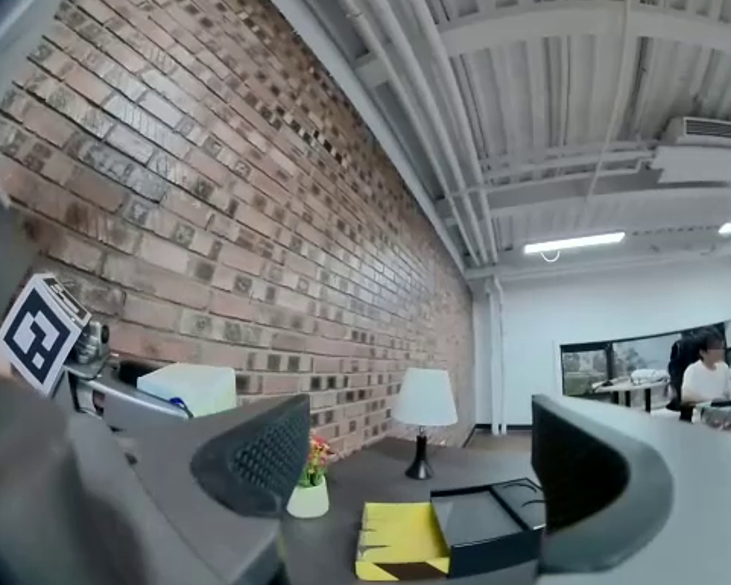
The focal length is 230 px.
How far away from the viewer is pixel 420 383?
2.254 ft

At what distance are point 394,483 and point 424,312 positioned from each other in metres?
1.210

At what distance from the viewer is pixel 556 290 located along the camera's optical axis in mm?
2841

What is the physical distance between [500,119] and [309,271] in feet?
6.092

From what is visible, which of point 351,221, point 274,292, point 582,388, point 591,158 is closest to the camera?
point 274,292

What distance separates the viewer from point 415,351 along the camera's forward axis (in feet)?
4.698

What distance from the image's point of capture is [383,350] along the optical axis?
43.94 inches

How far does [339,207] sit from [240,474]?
964 mm

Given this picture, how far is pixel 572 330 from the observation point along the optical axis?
8.523 ft

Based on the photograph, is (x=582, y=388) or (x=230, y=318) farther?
(x=582, y=388)

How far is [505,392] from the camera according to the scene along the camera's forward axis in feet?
9.701

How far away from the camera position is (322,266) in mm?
825

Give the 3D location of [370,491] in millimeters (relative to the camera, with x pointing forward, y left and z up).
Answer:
(538, 12, -562)

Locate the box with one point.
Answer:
(488, 528)

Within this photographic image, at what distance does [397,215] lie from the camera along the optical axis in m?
1.388

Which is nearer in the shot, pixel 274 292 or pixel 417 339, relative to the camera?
pixel 274 292

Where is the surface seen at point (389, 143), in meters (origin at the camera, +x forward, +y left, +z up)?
(1.346, -0.127, 0.980)

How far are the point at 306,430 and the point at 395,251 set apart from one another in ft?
4.244
